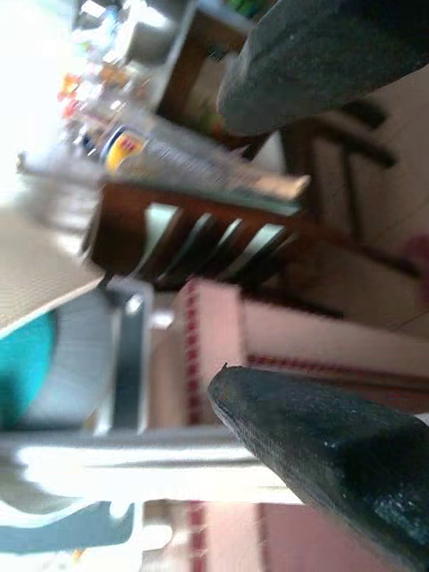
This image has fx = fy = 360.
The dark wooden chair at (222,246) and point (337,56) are 714 millimetres apart.
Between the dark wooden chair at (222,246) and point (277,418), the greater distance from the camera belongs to the dark wooden chair at (222,246).
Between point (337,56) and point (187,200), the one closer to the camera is point (337,56).
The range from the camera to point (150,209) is 630 millimetres.
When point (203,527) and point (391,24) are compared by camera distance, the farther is point (203,527).
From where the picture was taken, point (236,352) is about 494 millimetres away.
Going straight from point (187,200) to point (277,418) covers 601 millimetres.
